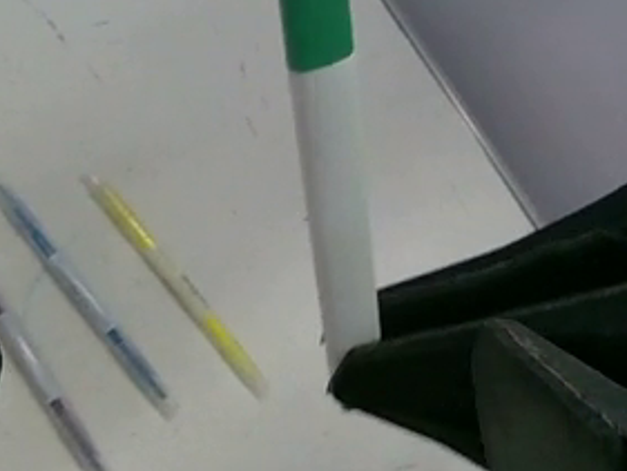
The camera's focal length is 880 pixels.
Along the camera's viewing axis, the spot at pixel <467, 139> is 68 centimetres out.
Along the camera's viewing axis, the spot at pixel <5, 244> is 43 centimetres out.
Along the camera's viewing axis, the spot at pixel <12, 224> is 44 centimetres out.
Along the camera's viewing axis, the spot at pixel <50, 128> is 47 centimetres out.
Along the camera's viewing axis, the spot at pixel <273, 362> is 50 centimetres out.
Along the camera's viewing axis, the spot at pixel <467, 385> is 19 centimetres out.
